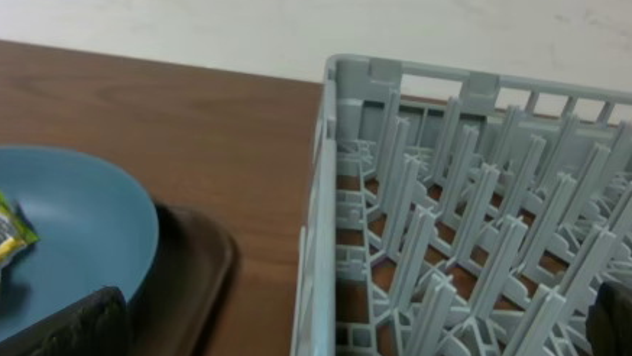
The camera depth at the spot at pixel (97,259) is 312 mm.
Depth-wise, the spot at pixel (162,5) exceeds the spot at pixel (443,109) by 139 mm.
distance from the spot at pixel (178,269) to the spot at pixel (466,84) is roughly 280 mm
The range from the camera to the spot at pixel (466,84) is 407 mm.
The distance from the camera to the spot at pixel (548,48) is 560 mm.
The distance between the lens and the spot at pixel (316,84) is 613 mm.
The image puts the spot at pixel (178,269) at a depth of 325 mm.
